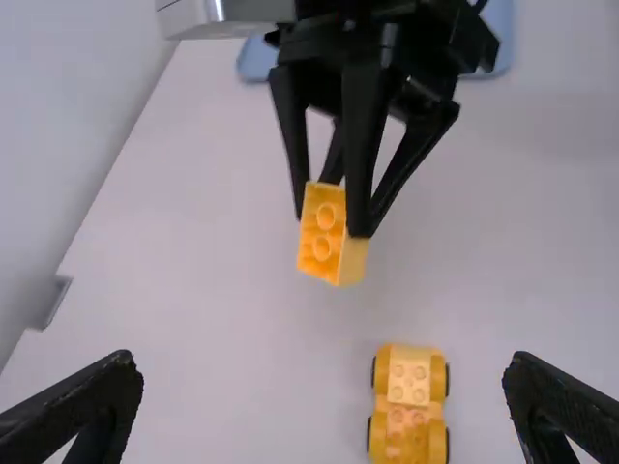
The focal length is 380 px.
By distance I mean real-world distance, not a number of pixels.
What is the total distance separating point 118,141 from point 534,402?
0.62m

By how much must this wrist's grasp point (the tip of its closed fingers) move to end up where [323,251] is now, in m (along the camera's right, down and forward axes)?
(0.002, -0.026, 0.097)

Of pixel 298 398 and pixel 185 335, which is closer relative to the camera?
pixel 298 398

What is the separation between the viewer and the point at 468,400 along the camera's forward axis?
1.016 ft

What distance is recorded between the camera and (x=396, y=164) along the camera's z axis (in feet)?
0.60

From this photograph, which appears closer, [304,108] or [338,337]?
[304,108]

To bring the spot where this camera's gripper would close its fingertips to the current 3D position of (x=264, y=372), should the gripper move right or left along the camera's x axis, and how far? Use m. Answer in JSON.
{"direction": "left", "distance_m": 0.051}

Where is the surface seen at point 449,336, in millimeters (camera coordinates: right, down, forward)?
(117, 90, 336)

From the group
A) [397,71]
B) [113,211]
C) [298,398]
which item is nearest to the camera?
[397,71]

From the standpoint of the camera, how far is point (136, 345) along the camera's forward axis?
0.40 metres

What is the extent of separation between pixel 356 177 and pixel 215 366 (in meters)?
0.28

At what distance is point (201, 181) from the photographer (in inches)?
19.13

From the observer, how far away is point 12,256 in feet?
1.44

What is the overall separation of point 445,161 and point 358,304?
189 millimetres

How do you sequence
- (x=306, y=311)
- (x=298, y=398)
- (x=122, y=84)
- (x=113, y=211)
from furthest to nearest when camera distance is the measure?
(x=122, y=84) → (x=113, y=211) → (x=306, y=311) → (x=298, y=398)

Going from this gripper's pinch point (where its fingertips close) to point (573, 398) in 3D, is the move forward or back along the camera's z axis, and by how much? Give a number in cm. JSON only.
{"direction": "back", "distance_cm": 2.5}

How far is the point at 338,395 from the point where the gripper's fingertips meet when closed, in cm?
26.1

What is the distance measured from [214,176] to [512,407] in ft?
1.47

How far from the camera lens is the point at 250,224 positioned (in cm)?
43.8

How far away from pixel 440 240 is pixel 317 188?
8.95 inches

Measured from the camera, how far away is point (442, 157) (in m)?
0.42

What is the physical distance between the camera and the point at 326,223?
189mm

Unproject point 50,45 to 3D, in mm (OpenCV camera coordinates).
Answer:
(-330, -235, 463)

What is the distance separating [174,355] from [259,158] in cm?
25.3

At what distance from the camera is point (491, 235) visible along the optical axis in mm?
371

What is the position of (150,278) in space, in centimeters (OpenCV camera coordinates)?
(-19.3, 5.0, 43.3)

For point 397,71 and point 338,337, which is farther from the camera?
point 338,337
